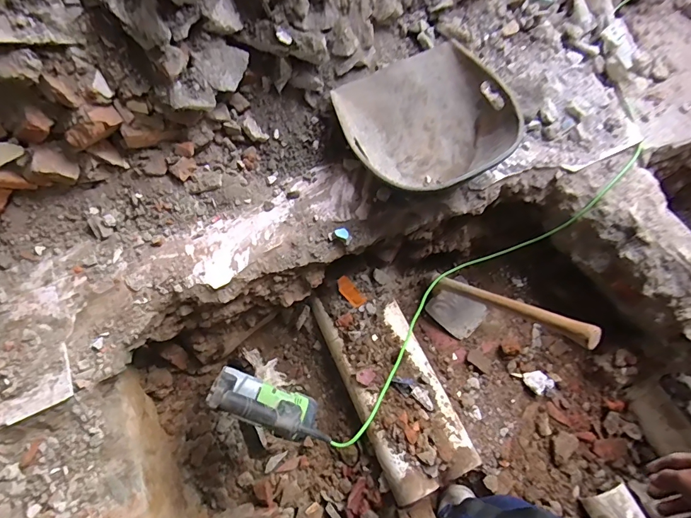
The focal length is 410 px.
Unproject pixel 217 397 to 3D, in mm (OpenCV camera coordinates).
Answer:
(-252, 273, 805)

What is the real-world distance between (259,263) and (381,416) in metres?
0.50

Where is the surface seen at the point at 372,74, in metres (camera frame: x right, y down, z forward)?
(0.069, -0.487, 1.081)

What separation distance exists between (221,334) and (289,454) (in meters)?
0.41

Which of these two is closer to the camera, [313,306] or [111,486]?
[111,486]

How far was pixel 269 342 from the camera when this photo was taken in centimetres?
126.8

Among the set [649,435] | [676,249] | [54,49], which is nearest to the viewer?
[54,49]

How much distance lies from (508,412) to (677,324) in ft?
1.53

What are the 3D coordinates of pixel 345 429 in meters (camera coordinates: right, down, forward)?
(-0.002, 0.490, 1.183)

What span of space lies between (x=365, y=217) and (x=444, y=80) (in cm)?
41.4

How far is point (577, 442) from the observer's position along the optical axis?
1127 mm

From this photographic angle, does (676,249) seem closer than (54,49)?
No

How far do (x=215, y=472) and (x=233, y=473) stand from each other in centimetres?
5.1

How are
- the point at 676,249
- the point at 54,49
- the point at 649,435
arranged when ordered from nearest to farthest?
the point at 54,49 → the point at 676,249 → the point at 649,435

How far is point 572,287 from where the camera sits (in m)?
1.21

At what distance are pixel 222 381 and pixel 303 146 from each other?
627 mm

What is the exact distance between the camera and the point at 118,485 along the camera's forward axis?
89.6cm

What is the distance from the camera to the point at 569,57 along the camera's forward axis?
1.16 meters

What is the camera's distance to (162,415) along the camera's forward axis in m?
1.19

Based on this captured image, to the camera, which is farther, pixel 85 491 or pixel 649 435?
pixel 649 435

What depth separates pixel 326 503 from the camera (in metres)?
1.12

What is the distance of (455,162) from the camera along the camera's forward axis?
106.3 cm

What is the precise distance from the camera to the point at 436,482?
39.74 inches
